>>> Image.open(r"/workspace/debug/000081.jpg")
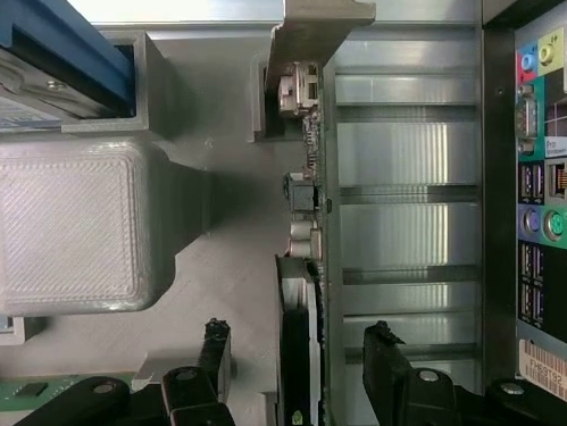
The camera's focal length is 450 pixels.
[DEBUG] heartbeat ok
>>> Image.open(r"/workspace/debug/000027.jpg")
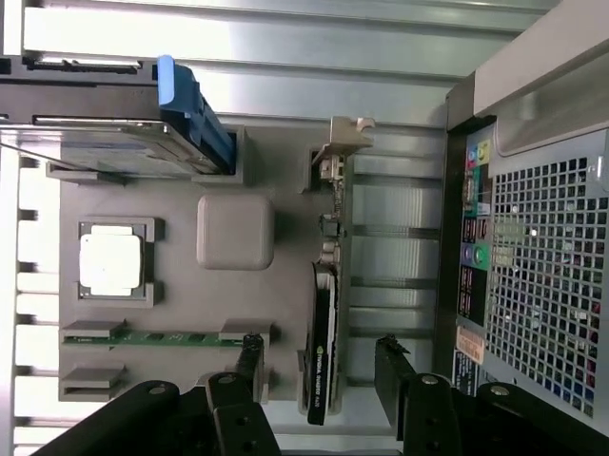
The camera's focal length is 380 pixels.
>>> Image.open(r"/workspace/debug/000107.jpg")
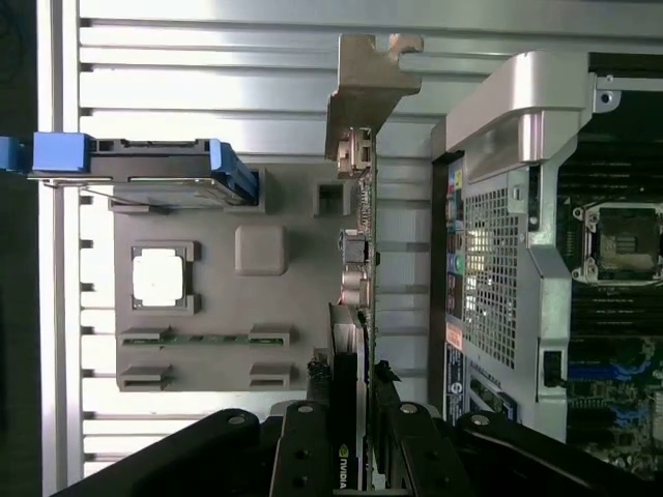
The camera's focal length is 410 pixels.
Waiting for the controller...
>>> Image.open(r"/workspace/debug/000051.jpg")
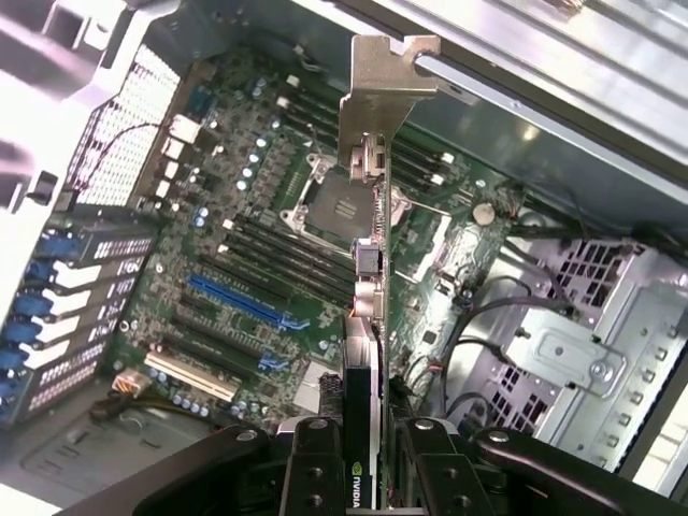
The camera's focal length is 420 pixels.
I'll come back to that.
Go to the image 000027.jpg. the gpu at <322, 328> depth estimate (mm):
211
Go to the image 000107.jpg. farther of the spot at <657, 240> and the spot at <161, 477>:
spot at <657, 240>
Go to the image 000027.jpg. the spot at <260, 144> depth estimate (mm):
282
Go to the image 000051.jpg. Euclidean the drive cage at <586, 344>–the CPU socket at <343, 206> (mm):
223
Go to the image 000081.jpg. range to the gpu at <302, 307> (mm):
139
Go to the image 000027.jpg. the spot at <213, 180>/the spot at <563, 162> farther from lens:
spot at <213, 180>
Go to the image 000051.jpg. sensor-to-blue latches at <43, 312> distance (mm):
271
